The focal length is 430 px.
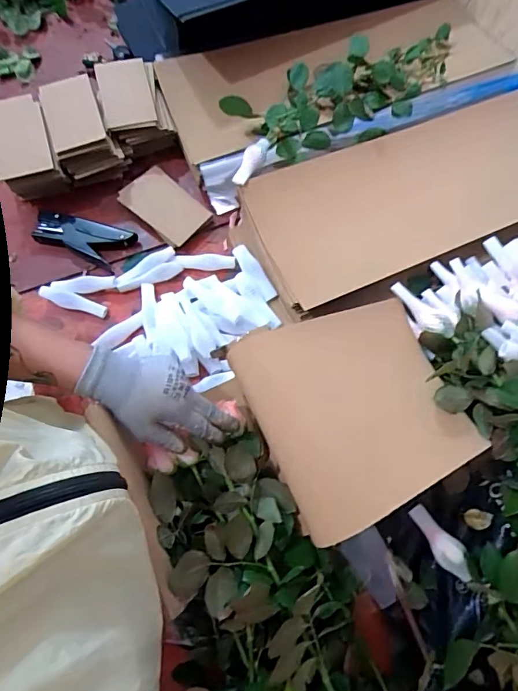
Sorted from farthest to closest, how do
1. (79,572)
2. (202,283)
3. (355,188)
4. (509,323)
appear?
(355,188), (202,283), (509,323), (79,572)

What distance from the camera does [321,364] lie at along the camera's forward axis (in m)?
0.459

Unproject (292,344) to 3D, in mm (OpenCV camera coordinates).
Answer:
(35, -1, 460)

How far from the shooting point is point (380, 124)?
0.737m

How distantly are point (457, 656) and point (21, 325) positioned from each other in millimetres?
573

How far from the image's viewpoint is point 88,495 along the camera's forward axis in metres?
0.283

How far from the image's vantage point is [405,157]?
70.2cm

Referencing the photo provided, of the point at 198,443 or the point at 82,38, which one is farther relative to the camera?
the point at 82,38

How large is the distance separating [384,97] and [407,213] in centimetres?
19.5

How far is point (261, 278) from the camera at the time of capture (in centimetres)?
66.4

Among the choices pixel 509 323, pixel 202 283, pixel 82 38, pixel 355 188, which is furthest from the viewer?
pixel 82 38

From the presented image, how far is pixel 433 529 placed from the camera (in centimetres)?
53.0

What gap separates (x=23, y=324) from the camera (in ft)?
1.487

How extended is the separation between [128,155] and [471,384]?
63.7cm

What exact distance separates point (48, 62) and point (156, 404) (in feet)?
2.648

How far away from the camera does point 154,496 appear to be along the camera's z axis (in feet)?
1.542

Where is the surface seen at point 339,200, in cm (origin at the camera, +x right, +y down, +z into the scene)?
(13.4, -24.3, 72.8)

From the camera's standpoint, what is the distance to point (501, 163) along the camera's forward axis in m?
0.724

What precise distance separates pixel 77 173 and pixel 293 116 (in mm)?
361

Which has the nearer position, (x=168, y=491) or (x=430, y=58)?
(x=168, y=491)

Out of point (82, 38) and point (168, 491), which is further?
point (82, 38)

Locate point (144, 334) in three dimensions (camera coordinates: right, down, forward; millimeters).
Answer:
(-169, -16, 641)

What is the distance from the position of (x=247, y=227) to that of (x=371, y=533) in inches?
18.53
